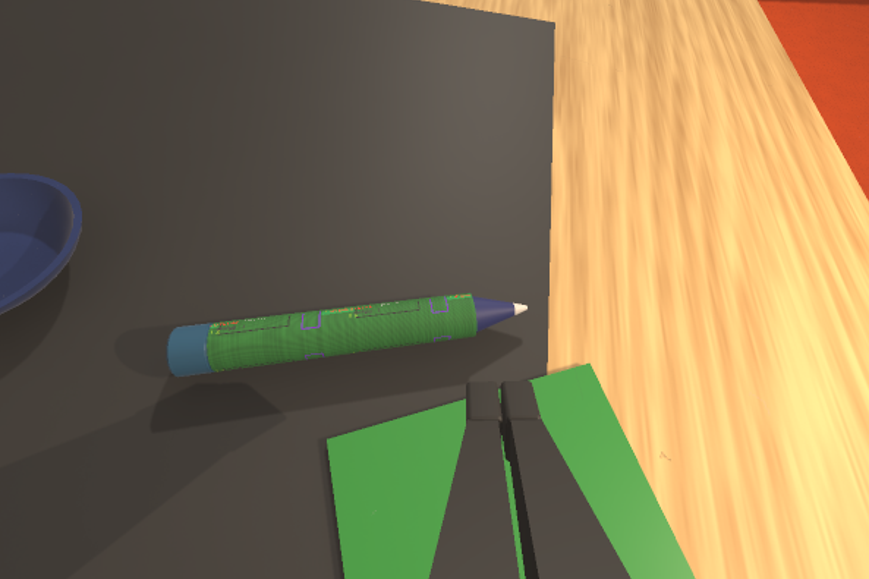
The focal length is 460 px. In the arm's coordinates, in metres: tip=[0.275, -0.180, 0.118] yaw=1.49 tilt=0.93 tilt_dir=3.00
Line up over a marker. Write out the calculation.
Marker: at (330, 332)
Where the gripper would land if it went straight down: (474, 452)
Offset right in the picture ≈ -0.056 m
Offset up in the picture ≈ 0.039 m
Picture right, in the arm's axes = (cos(yaw), sin(yaw)) = (cos(1.49), sin(1.49)) = (0.081, 0.997)
Picture up, in the arm's axes = (-sin(yaw), cos(yaw)) = (-0.997, 0.081)
Move = offset right × picture right + offset up × picture up = -0.056 × (0.081, 0.997) + 0.039 × (-0.997, 0.081) = (-0.043, -0.053) m
Target = tip + move = (0.275, -0.180) + (-0.043, -0.053) = (0.232, -0.233) m
Length of the move = √((-0.043)² + (-0.053)²) = 0.068 m
Already lined up (within 0.02 m)? 0.068 ≥ 0.02, so no
